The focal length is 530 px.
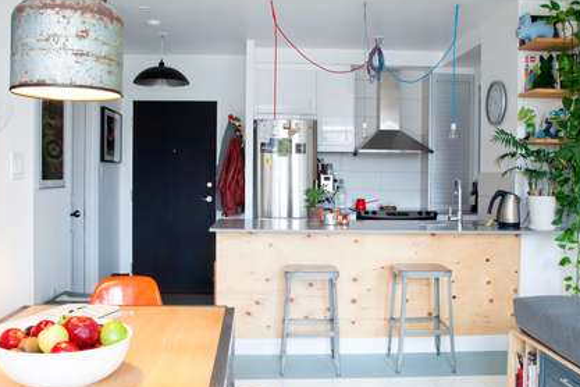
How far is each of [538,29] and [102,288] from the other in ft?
11.9

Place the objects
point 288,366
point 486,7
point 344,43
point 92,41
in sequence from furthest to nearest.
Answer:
1. point 344,43
2. point 486,7
3. point 288,366
4. point 92,41

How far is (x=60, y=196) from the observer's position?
4.50 meters

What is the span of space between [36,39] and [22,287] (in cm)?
143

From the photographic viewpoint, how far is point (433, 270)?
12.0 feet

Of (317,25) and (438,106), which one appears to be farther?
(438,106)

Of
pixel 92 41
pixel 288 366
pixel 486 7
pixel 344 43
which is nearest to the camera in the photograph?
pixel 92 41

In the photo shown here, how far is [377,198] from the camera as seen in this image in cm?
632

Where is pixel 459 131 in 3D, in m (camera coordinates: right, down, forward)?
(1.90, -0.69, 6.06)

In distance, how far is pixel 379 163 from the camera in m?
6.32

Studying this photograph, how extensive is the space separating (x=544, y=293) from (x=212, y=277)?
11.4 ft

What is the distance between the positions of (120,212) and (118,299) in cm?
407

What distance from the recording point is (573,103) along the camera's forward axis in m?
4.08

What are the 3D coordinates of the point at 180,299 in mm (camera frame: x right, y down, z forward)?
(-1187, 1147, 5704)

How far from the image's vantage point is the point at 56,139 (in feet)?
14.5

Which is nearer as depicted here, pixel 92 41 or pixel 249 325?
pixel 92 41

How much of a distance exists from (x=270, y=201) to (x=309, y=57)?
167cm

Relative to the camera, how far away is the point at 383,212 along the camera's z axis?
5.84 meters

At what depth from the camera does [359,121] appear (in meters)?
5.92

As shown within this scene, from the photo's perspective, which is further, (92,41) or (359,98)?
(359,98)

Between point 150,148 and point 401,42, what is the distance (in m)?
3.00

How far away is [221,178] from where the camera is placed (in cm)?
571

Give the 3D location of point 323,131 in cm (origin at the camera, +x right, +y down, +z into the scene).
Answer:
(36, -67, 583)
